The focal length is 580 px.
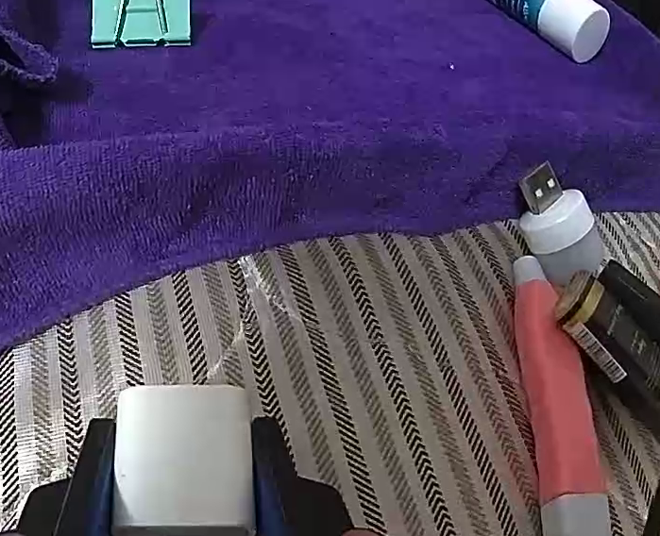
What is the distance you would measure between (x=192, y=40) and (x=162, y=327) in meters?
0.141

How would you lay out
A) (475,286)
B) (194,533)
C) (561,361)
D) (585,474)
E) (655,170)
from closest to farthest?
(194,533) < (585,474) < (561,361) < (475,286) < (655,170)

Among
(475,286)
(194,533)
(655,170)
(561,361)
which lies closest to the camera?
(194,533)

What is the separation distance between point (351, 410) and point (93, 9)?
21.1cm

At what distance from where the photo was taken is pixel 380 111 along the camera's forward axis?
0.212 metres

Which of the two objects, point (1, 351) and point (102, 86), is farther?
point (102, 86)

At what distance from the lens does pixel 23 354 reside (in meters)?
0.127

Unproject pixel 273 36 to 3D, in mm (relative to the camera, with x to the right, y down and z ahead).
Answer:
(-21, -101, 238)

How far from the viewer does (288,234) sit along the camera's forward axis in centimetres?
16.1

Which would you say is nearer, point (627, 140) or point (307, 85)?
point (627, 140)

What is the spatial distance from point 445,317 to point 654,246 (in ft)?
0.357

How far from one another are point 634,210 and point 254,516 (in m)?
0.192

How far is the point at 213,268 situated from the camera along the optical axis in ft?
0.508

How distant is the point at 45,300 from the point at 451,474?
4.28 inches

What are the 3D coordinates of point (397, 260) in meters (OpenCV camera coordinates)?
(0.020, -0.002, 0.169)

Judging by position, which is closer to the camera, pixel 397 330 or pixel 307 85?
pixel 397 330

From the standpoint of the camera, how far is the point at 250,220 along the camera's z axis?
151 mm

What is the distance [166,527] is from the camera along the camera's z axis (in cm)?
8.8

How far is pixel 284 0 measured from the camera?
26.4 centimetres

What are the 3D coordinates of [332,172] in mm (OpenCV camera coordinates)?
(1, -25, 149)

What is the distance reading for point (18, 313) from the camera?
0.128 m

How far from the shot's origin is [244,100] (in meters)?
0.202
